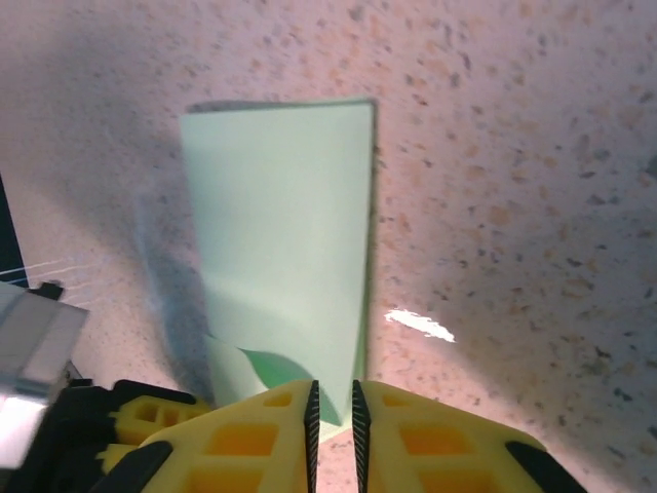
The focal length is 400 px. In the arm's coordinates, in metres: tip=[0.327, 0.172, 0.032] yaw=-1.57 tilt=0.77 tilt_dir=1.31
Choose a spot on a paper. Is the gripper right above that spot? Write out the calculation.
Paper: at (279, 175)
Where the gripper would land: (401, 355)
Error right in the image ≈ -0.048 m
Error up in the image ≈ 0.047 m
Image right, in the arm's axes = (cos(yaw), sin(yaw)) = (cos(-1.57), sin(-1.57)) = (0.001, -1.000)
Image up, in the arm's axes = (-sin(yaw), cos(yaw)) = (1.000, 0.001)
Move = error right × image right + error up × image up = -0.048 × (0.001, -1.000) + 0.047 × (1.000, 0.001) = (0.047, 0.048) m
Target = tip + move = (0.327, 0.172) + (0.047, 0.048) = (0.374, 0.220) m
Distance to move = √(0.047² + 0.048²) = 0.067 m
Lined up (within 0.02 m)? 0.067 ≥ 0.02, so no
